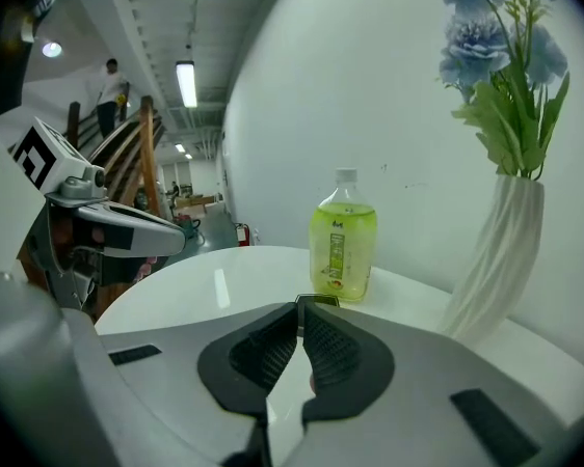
In this picture, how far from the camera is the yellow-green drink bottle at column 344, row 244?
Options: 7.9 inches | 17.1 inches
7.9 inches

Is the spot at column 171, row 325 less than 18 inches from the camera?
Options: No | Yes
Yes

Which is further off, the spot at column 249, row 158 or the spot at column 196, row 119?
Options: the spot at column 196, row 119 | the spot at column 249, row 158
the spot at column 196, row 119

